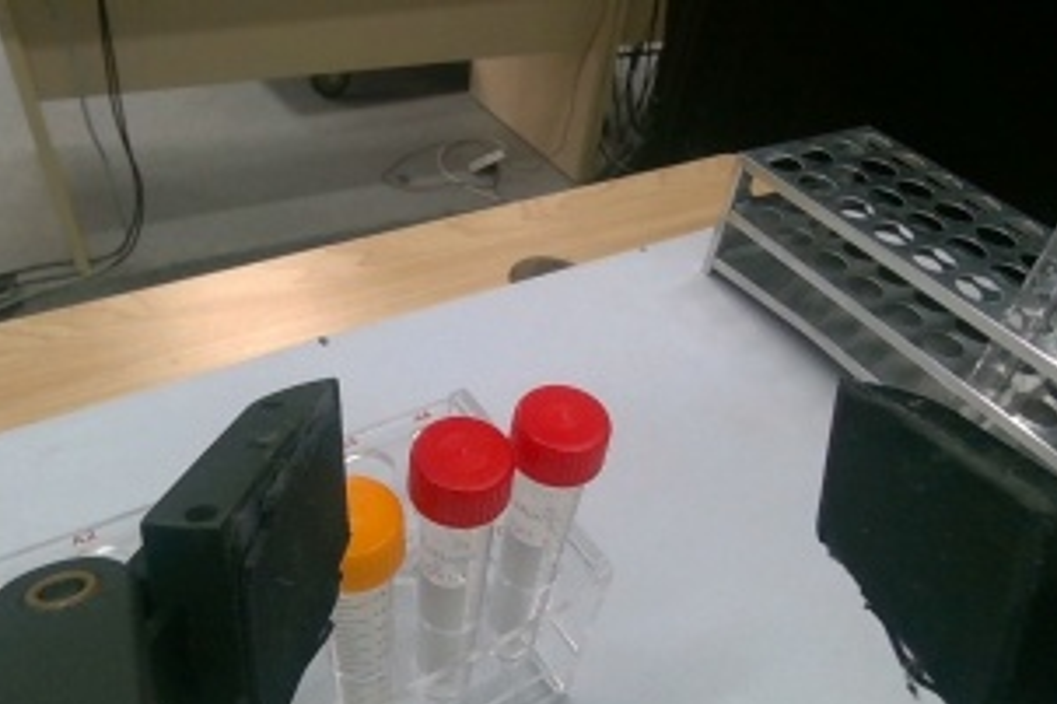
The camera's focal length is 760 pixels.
Question: Could you check if the orange cap at column 376, row 513 is to the left or right of the metal rack at column 866, row 243 in this image?
[A] left
[B] right
Answer: A

Question: For the metal rack at column 866, row 243, the stationary target, which direction must the red cap at column 561, row 422 be moved horizontally in the image?
[A] right
[B] left
Answer: A

Question: From what you can see, is the red cap at column 561, row 422 too wide to fit between fingers opened to 4 cm?
[A] Yes
[B] No
Answer: B

Question: is the metal rack at column 866, row 243 down or up from the red cap at column 561, row 422 in the frame
[A] up
[B] down
Answer: A

Question: To reach the red cap at column 561, row 422, which is stationary, would the metal rack at column 866, row 243 move closer to the camera or farther from the camera?
[A] farther
[B] closer
Answer: B

Question: From the camera's point of view, does the metal rack at column 866, row 243 need to move closer or farther to get to the orange cap at column 376, row 513?
[A] farther
[B] closer
Answer: B

Question: Which direction in the image, down or up, should the orange cap at column 376, row 513 be moved toward the metal rack at column 866, row 243?
[A] up
[B] down
Answer: A

